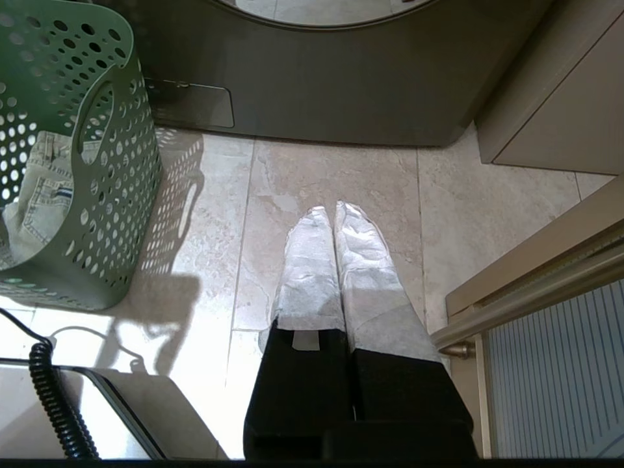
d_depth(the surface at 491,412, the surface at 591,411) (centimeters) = 17
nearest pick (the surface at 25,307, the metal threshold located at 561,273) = metal threshold located at 561,273
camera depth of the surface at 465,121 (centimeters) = 78
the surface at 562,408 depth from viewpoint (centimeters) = 43
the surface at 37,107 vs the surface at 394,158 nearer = surface at 37,107
